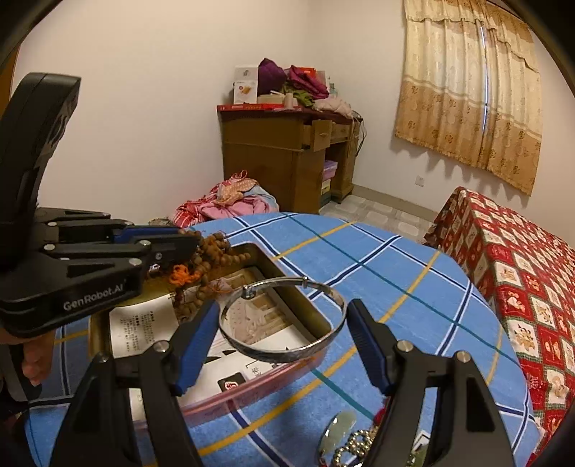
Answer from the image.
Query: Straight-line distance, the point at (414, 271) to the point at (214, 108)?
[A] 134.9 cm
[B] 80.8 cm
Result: A
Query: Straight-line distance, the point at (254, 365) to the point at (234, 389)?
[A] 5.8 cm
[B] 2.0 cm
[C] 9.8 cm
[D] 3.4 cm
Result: A
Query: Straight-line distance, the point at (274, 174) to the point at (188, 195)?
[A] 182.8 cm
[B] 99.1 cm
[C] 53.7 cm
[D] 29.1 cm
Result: C
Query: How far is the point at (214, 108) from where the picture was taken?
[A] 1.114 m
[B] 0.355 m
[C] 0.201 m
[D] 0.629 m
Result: A
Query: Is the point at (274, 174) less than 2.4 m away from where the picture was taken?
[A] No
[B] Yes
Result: B
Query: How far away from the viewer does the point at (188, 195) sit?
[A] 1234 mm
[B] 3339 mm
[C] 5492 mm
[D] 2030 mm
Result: A
